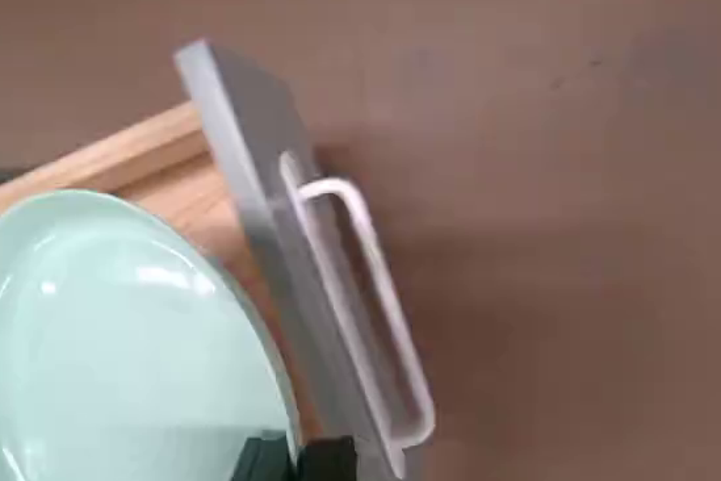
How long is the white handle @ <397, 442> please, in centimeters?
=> 16.6 cm
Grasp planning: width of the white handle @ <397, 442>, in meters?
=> 0.036 m
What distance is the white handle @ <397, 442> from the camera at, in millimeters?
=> 306 mm
